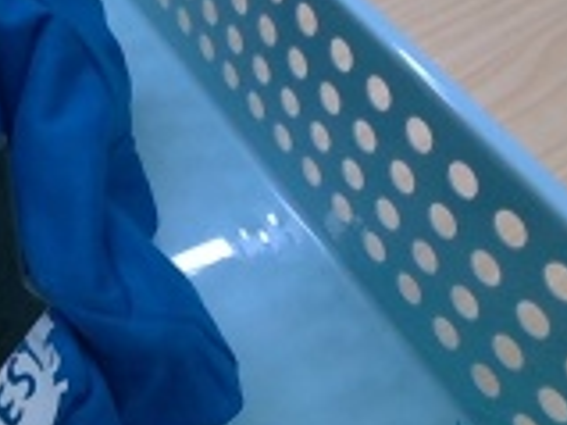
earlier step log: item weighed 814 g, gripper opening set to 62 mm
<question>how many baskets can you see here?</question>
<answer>there's just one basket in view.</answer>
<question>From where the camera is, is the surface at (244,58) the more distant one compared to the basket near (397,148)? (Y/N)</question>
<answer>Y</answer>
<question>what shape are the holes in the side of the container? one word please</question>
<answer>round</answer>
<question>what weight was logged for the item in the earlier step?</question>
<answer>the item was logged at 814 g.</answer>
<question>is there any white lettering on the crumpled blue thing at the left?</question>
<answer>yes, there is</answer>
<question>Distance of the surface at (137,258) from the lens?</question>
<answer>about 18 centimeters</answer>
